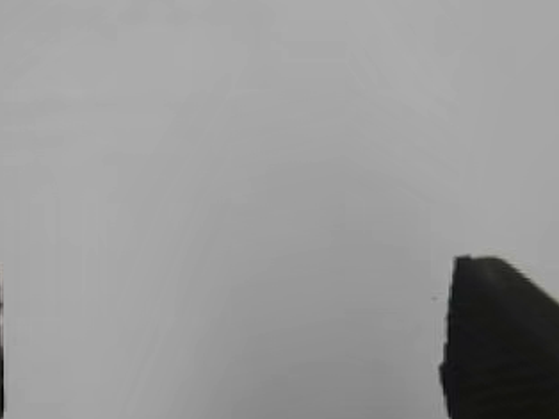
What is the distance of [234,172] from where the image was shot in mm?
406

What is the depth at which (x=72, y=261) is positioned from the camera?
379 mm

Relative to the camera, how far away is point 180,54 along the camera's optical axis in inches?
17.47

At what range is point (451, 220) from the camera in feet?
1.30

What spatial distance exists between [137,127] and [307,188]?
88 millimetres

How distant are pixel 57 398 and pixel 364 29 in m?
0.24

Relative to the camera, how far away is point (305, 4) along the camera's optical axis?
1.522 ft

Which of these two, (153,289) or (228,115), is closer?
(153,289)

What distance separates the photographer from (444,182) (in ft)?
1.33

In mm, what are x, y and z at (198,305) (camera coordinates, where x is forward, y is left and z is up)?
(370, 34, -40)

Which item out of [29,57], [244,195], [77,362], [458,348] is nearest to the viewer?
[458,348]

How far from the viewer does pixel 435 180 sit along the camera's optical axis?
0.41 m

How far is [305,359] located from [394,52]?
0.17 m

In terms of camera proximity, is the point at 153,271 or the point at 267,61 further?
the point at 267,61

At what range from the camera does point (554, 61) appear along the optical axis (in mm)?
446

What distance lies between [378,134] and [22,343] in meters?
0.19

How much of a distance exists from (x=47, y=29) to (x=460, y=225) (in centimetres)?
23.4

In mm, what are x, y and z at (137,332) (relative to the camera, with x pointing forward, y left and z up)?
(363, 58, -50)

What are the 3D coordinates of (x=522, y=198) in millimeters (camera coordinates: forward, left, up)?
(402, -109, 5)

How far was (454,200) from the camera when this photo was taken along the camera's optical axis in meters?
0.40

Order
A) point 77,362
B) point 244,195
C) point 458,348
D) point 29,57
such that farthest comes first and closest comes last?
point 29,57, point 244,195, point 77,362, point 458,348

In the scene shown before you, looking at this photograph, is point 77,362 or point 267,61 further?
point 267,61
